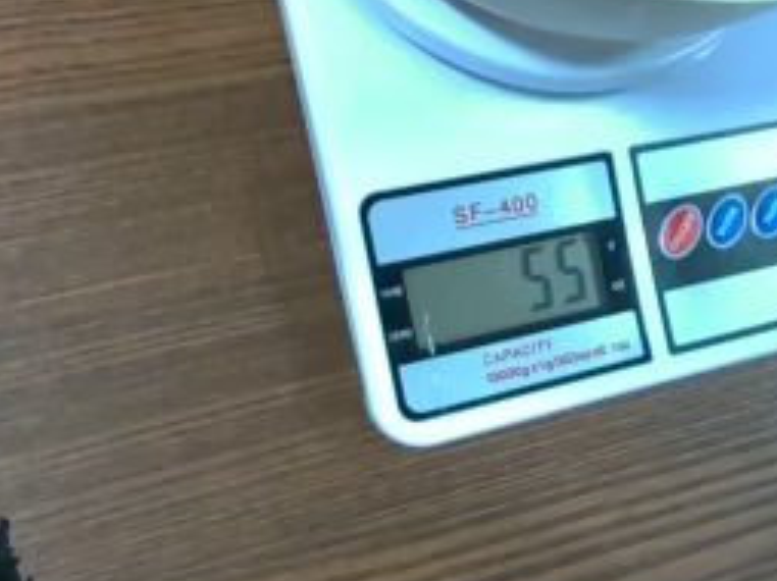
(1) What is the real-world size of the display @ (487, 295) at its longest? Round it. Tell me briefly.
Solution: Looks like 2 inches.
